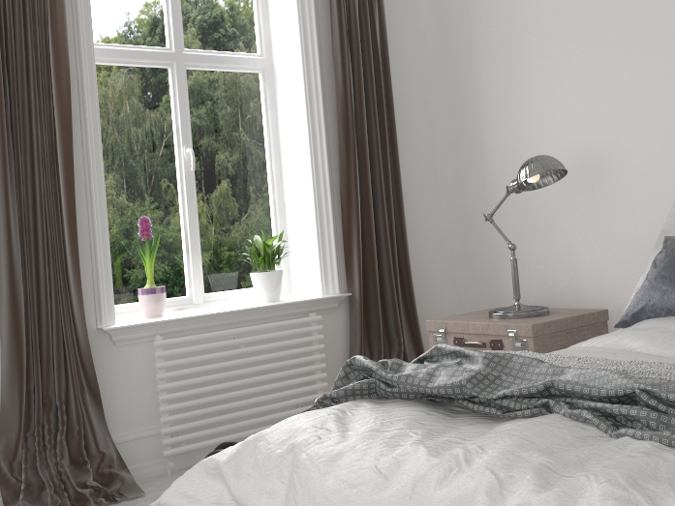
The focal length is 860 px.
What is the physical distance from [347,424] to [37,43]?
227 cm

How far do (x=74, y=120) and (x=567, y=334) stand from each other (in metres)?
2.30

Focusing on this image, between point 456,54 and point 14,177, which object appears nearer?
point 14,177

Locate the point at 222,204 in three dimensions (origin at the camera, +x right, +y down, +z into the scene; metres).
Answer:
(-0.60, -0.26, 4.52)

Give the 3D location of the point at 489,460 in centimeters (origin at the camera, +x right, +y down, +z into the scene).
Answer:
(30, 41, 171)

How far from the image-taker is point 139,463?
3.84 meters

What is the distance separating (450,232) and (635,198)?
1.23 meters

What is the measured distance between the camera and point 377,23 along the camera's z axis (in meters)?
4.61

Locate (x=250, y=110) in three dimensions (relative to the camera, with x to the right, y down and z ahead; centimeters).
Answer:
(-47, -77, 464)

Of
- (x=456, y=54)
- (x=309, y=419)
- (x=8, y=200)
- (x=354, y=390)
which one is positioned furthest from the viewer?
(x=456, y=54)

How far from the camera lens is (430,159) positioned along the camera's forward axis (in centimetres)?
492

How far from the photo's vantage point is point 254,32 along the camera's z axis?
4.67 metres

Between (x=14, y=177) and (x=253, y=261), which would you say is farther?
(x=253, y=261)

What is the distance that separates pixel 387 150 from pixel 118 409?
1899mm

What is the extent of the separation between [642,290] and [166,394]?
6.73 feet

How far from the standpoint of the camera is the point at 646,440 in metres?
1.71

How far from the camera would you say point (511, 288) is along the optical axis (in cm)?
452

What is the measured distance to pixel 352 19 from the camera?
449 cm

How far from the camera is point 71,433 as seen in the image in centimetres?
357

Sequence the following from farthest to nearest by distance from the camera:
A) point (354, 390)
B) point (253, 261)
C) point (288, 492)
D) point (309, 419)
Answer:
1. point (253, 261)
2. point (354, 390)
3. point (309, 419)
4. point (288, 492)

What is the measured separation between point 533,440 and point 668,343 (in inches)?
45.2

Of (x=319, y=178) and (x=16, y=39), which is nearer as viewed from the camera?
(x=16, y=39)

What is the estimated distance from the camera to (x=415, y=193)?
4.85m
